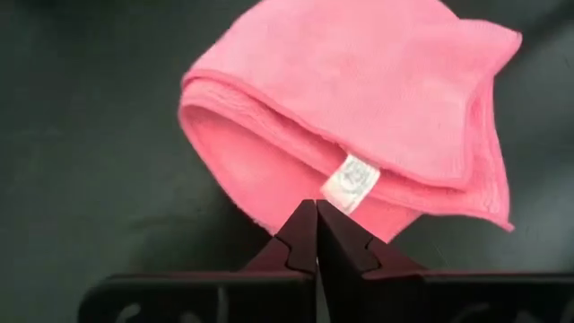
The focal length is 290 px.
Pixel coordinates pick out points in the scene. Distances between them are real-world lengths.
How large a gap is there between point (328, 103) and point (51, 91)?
0.482 feet

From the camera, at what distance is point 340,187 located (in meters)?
0.122

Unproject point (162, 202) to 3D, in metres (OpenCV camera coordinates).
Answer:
(-0.069, 0.021, 0.158)

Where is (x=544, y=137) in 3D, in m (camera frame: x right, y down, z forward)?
(0.200, -0.021, 0.225)

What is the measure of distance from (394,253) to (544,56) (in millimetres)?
276

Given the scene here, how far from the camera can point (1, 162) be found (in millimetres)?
144

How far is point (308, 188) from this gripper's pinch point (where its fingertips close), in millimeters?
25

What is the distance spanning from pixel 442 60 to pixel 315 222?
128 millimetres

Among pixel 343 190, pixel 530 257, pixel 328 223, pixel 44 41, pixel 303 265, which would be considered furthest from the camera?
pixel 530 257

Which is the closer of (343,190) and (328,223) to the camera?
(328,223)

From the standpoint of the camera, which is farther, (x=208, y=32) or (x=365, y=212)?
(x=208, y=32)

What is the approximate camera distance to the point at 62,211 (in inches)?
5.78

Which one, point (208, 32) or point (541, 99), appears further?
point (541, 99)

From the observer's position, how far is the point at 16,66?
0.496ft

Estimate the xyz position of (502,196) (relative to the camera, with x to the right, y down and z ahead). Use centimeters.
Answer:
(10.3, 1.5, 13.9)

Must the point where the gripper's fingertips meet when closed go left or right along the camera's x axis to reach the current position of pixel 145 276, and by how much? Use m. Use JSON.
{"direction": "left", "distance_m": 0.028}

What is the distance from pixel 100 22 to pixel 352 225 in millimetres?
179

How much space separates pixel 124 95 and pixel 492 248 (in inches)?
10.08

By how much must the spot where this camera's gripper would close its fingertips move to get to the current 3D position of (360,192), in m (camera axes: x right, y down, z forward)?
(0.020, -0.007, 0.013)

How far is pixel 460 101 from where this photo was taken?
149 millimetres

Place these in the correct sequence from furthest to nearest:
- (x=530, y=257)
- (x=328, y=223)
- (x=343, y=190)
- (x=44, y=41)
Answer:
(x=530, y=257) > (x=44, y=41) > (x=343, y=190) > (x=328, y=223)

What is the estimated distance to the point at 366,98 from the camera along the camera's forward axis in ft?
0.452

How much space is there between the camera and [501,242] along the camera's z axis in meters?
0.202

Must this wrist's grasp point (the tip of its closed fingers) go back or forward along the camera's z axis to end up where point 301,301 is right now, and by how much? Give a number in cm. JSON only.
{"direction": "back", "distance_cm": 7.4}

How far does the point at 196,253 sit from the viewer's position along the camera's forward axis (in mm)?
158

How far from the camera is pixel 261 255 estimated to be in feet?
0.214

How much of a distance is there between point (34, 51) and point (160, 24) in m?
0.066
